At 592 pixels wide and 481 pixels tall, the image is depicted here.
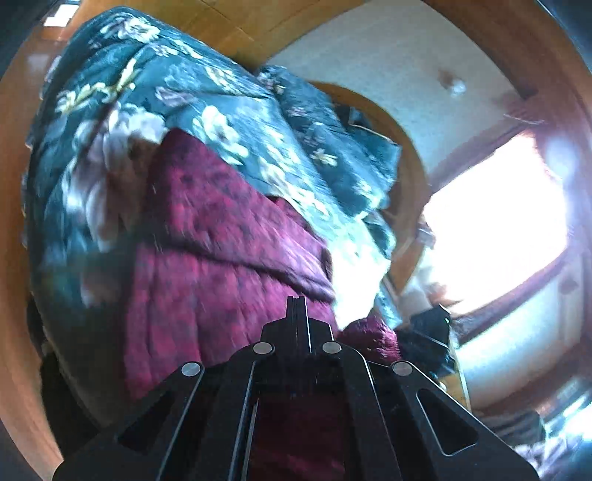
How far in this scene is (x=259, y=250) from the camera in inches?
11.90

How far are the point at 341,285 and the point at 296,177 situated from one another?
406mm

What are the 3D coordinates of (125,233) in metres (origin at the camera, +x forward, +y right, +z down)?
(0.198, -0.186, -0.015)

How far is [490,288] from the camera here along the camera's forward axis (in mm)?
1427

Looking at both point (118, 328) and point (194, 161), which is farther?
point (194, 161)

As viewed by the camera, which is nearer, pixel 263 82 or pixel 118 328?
pixel 118 328

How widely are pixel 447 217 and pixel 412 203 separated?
12.80 inches

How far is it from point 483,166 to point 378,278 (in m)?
1.415

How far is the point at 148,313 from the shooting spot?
16.2cm

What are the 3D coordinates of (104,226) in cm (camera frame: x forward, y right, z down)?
(17.7, -20.3, -2.2)

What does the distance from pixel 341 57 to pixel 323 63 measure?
197 mm

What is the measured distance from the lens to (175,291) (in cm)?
19.4

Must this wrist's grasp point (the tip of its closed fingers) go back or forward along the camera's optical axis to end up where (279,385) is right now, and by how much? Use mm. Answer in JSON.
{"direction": "back", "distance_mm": 59}

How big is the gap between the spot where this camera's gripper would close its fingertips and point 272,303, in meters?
0.186

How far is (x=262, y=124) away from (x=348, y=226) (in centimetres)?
56.7

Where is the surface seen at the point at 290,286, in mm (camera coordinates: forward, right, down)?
(377, -10, 65)

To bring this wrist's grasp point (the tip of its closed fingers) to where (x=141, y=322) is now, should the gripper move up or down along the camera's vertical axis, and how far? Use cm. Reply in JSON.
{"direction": "down", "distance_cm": 2.9}

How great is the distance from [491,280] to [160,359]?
2.210 metres

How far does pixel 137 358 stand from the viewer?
0.134m

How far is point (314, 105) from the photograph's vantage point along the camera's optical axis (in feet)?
4.569

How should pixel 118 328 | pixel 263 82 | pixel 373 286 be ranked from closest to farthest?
pixel 118 328, pixel 373 286, pixel 263 82

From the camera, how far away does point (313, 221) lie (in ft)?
2.230

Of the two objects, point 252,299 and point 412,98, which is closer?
point 252,299

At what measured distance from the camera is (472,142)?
4.472 feet

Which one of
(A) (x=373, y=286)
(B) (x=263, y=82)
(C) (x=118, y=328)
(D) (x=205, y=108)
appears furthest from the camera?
(B) (x=263, y=82)

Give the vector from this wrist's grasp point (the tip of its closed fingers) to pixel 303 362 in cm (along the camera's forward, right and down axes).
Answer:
(-5.3, 0.3, 0.8)

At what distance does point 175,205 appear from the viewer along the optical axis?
0.725 feet
